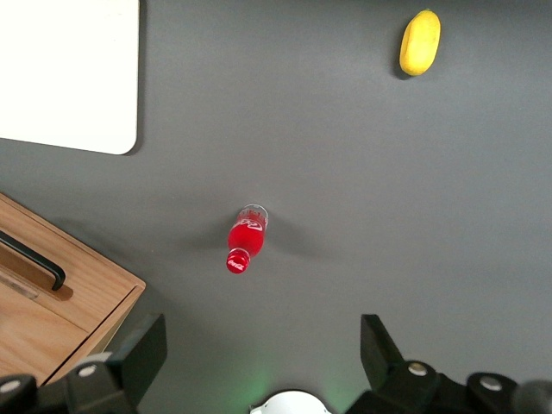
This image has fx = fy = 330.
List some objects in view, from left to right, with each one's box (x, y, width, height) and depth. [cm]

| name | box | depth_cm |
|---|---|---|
| wooden drawer box | [0, 194, 145, 191] | 43.8 |
| white board | [0, 0, 139, 154] | 52.6 |
| red soda bottle | [227, 204, 40, 69] | 47.8 |
| yellow mango | [399, 9, 42, 67] | 47.2 |

